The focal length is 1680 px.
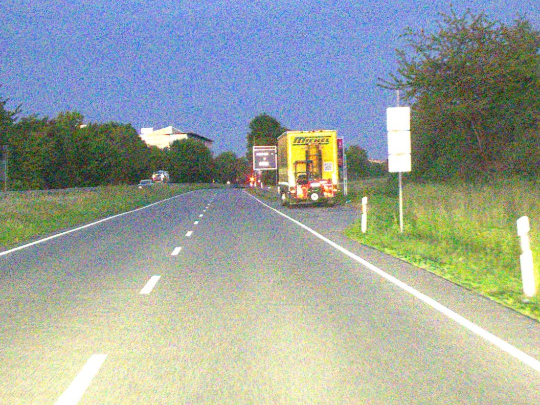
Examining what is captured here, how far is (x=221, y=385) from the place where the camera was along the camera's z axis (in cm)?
1258

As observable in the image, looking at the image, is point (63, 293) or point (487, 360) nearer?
point (487, 360)

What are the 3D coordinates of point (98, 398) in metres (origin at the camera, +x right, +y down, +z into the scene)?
(-1.21, 1.37, 11.81)

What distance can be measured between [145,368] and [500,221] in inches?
1016

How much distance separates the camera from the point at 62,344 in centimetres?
1560

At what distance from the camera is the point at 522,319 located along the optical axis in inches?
708

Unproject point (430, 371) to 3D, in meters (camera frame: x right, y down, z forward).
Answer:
(1.28, 1.34, 13.34)

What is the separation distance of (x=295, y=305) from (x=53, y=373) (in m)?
7.28

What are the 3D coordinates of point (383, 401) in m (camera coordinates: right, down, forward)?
(0.78, 1.36, 11.51)

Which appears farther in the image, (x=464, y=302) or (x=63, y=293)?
(x=63, y=293)

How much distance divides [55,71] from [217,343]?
1158 inches

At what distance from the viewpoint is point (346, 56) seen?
1740 inches

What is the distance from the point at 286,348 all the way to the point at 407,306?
4.87 metres

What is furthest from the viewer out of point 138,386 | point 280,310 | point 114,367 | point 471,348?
point 280,310

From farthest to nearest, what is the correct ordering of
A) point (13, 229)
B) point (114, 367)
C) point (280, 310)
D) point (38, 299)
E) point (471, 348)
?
point (13, 229)
point (38, 299)
point (280, 310)
point (471, 348)
point (114, 367)

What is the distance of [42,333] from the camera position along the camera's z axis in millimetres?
16737

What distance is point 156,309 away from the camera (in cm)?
1967

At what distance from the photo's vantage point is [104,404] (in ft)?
37.6

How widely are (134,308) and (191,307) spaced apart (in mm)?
667

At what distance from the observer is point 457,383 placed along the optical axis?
41.1ft

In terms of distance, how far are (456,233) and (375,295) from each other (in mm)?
18606

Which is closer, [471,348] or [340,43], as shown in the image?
[471,348]

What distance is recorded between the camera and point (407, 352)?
48.6 ft
